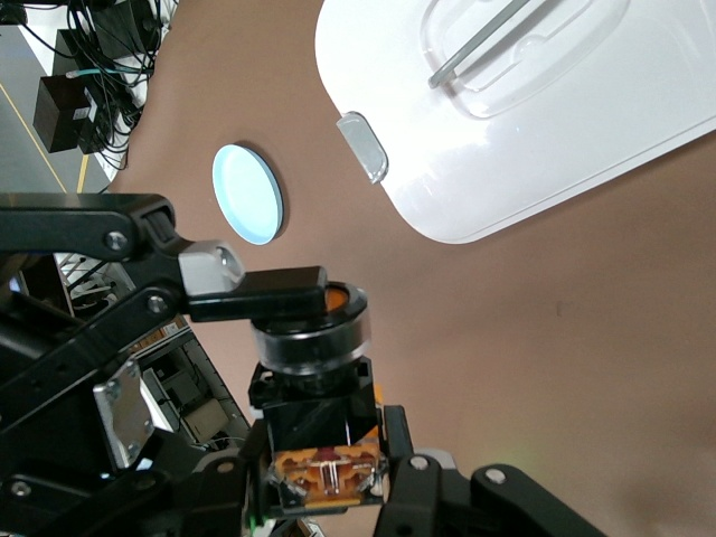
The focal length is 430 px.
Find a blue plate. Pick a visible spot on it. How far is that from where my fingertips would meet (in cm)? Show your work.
Where the fingertips would meet: at (332, 427), depth ≈ 16.4 cm
Blue plate: at (247, 190), depth ≈ 78.5 cm
Forward = object depth − fingertip depth = 78.5 − 16.4 = 62.1 cm
Right of the fingertips ≈ -19.4 cm
Down from the fingertips ≈ -20.4 cm
Distance = √(forward² + right² + down²) = √(62.1² + (-19.4)² + (-20.4)²) = 68.2 cm
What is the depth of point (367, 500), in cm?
13.8
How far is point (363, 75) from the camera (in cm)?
35.5
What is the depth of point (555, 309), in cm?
49.7
